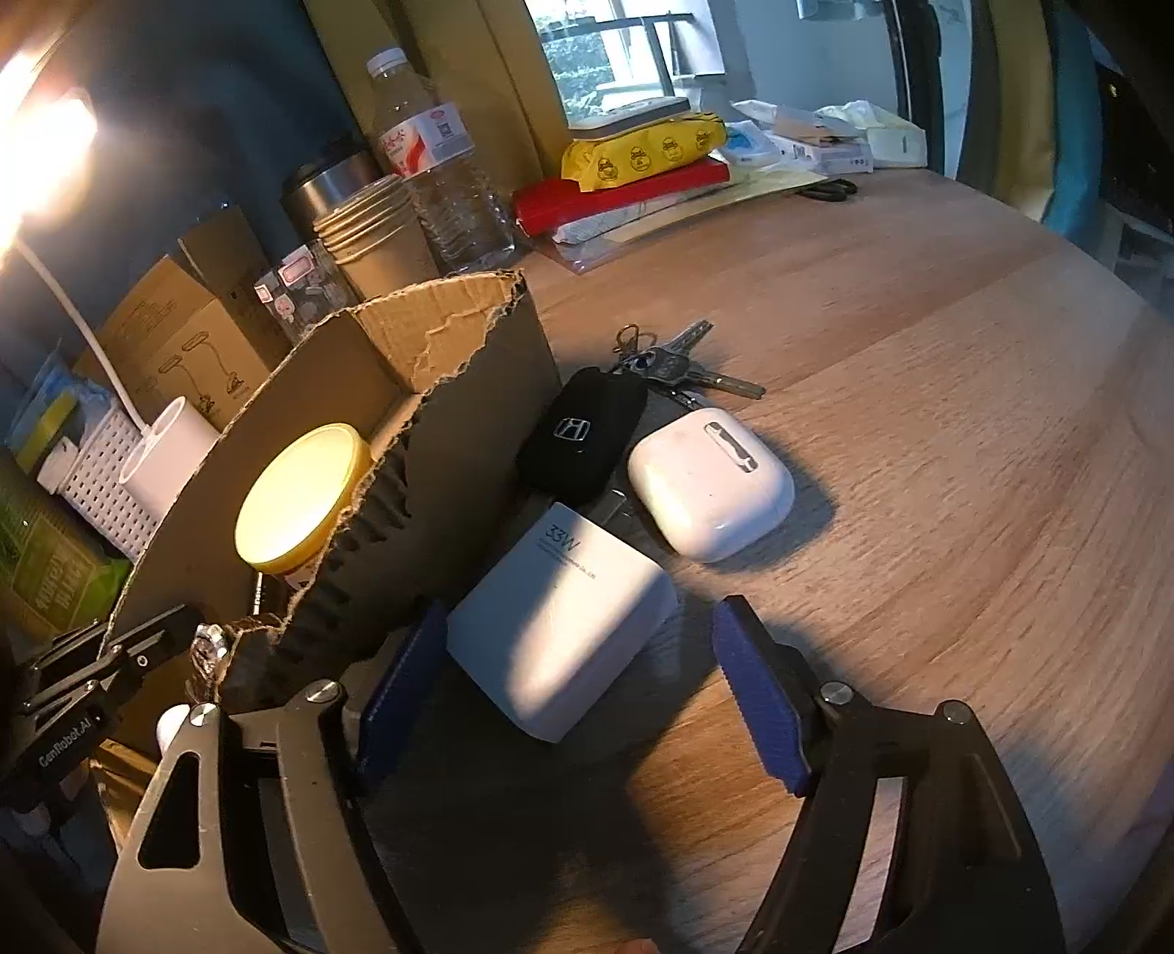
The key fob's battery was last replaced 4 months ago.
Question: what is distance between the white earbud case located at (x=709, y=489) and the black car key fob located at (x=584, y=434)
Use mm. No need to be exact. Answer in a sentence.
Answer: As the crow flies, the white earbud case located at (x=709, y=489) to the black car key fob located at (x=584, y=434) is 57mm.

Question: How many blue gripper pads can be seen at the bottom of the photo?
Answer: Two

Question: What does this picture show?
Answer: A gripper reaches toward a white charger on a wooden table, with keys, an earbud case, an open box and other clutter around it under a bright lamp.

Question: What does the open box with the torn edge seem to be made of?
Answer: Corrugated cardboard

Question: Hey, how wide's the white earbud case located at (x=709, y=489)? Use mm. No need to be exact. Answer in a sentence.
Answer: The white earbud case located at (x=709, y=489) measures 43mm across.

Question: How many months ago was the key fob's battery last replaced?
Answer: The key fob's battery was last replaced 4 months ago.

